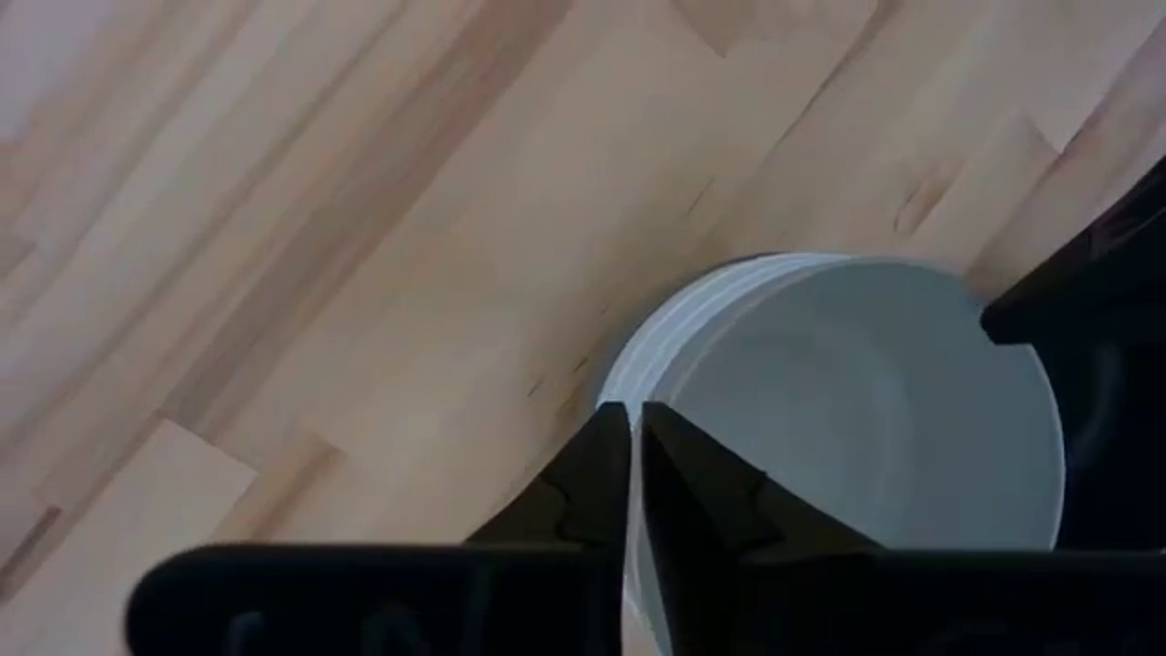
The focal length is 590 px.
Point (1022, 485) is 4in above the table.
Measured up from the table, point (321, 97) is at 0in.
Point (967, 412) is 3in above the table.
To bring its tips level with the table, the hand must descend 6in.
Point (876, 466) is 2in above the table.
